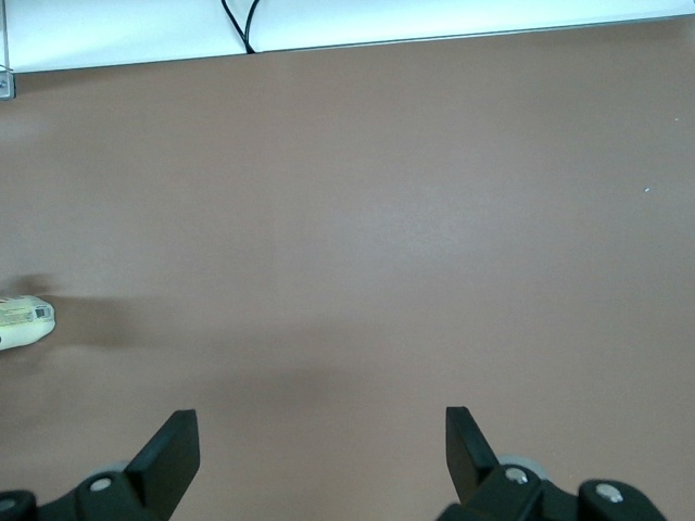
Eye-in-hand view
Is the spot at [401, 314] less than 30 cm from the camera? Answer in JSON.
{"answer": false}
Depth reading at the spot at [523, 329] (cm)? A rough figure will do. Answer in JSON.
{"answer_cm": 65}
Measure how far the spot at [401, 314] and the spot at [617, 243] are from each other. Give it in cm. A rough figure will do. Answer in JSON.
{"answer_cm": 35}
distance camera the spot at [565, 314]
Give it in cm. A rough figure will do. Answer in JSON.
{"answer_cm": 65}
Say the depth of the spot at [57, 484]. Give it in cm. A rough figure will do. Answer in JSON.
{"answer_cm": 66}
Estimate depth: the spot at [553, 325]. Give it in cm. A rough figure will do. Answer in JSON.
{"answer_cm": 65}
At what distance from the camera does the spot at [617, 243] appear (cm)? A rough figure will do. Answer in JSON.
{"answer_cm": 65}
